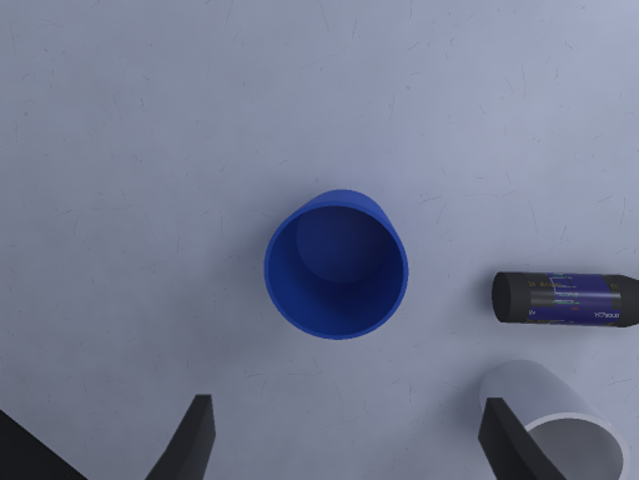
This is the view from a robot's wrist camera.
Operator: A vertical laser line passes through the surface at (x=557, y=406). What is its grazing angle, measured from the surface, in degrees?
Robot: 0
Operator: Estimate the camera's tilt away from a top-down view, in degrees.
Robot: 14
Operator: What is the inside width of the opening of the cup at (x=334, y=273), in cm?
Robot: 9
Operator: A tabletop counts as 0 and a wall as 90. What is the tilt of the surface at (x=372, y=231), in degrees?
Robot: 0
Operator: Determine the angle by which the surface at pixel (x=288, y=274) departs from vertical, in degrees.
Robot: 1
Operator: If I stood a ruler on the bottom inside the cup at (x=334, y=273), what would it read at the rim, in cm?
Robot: 10
